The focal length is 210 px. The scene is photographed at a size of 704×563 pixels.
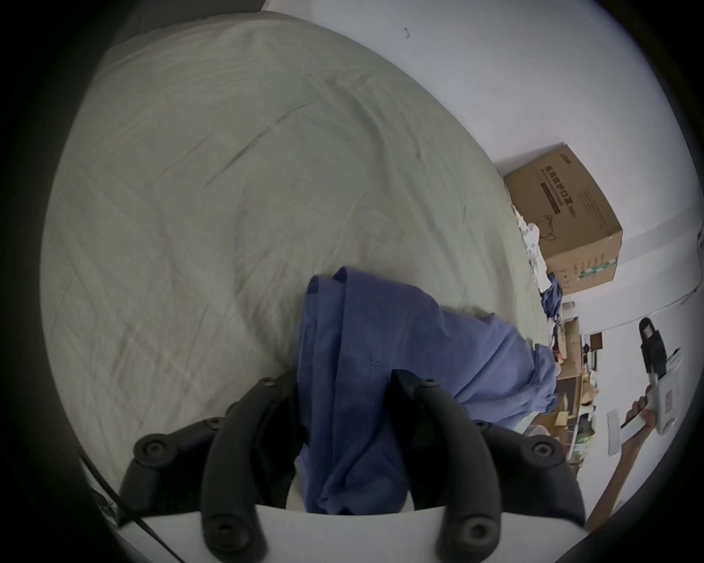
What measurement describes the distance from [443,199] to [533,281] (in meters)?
0.632

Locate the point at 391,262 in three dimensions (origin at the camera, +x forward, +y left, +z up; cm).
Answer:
(15.4, -2.9, 1.5)

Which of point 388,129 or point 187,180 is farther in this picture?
point 388,129

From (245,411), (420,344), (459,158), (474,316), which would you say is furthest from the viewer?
(459,158)

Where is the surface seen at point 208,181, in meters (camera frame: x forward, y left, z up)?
(0.093, 0.084, 0.059)

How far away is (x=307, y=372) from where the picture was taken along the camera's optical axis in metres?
0.096

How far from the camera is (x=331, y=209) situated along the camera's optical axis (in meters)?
0.136

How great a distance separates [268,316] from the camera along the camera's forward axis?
9.7 cm

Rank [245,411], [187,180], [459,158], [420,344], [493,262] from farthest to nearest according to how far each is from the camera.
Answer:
[459,158] → [493,262] → [420,344] → [187,180] → [245,411]

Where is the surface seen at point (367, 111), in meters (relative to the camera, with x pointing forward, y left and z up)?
(0.214, -0.020, 0.227)

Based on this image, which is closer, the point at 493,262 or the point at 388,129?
the point at 388,129

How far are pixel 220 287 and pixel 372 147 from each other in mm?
194

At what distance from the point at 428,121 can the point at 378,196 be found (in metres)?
0.374

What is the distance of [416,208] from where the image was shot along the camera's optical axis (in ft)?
0.648

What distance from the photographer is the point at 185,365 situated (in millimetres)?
68

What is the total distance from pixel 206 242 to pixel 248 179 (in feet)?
0.158

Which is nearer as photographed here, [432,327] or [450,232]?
[432,327]

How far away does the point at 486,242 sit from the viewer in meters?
0.303

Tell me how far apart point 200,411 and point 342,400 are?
0.229 feet

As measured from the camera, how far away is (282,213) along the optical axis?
11.5 centimetres

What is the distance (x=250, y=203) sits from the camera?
105 mm

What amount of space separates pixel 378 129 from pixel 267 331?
252mm

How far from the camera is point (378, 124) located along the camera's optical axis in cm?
21.6
